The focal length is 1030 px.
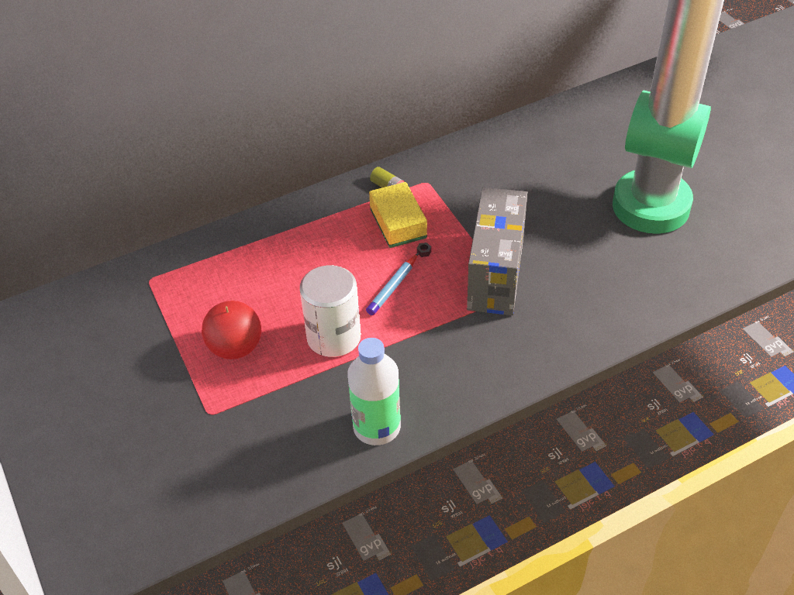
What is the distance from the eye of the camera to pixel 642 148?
4.732 feet

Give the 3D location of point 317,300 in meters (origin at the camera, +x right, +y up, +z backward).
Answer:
(-0.101, -0.004, -1.311)

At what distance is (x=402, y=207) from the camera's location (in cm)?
152.8

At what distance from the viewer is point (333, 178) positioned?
163.4 cm

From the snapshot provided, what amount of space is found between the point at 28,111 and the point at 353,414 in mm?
716

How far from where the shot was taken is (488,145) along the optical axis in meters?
1.678

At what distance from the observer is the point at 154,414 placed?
4.385 ft

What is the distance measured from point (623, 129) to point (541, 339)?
0.478 meters

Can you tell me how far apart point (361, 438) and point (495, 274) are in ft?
0.930

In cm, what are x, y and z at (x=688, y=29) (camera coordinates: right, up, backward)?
(36.9, 33.9, -130.1)

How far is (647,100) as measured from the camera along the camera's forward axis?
4.688ft

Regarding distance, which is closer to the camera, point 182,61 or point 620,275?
point 620,275

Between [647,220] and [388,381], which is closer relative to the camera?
[388,381]

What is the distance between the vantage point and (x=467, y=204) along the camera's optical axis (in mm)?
1585

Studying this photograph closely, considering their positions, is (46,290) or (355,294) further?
(46,290)

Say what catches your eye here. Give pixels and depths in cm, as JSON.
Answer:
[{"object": "can", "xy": [330, 311], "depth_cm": 131.5}, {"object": "bottle", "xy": [374, 394], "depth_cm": 121.6}]

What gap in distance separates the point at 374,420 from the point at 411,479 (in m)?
1.116

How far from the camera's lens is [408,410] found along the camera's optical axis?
4.364ft
